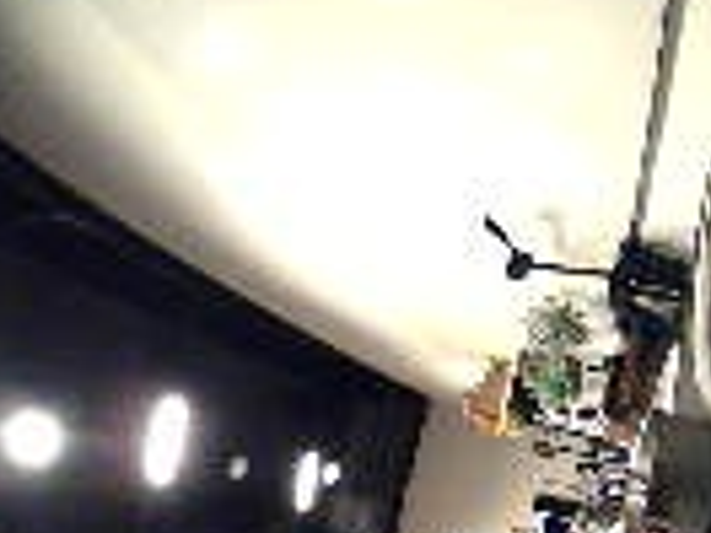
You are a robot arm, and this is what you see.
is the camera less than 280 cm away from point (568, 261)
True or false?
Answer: true
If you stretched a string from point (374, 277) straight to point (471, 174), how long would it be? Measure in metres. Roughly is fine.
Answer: 1.05 m
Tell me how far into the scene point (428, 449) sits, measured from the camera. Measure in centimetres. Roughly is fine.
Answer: 544 cm
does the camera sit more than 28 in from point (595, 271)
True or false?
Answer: true
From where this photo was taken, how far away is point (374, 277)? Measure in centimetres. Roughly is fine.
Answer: 213 cm
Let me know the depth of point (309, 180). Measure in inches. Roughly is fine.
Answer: 61 in
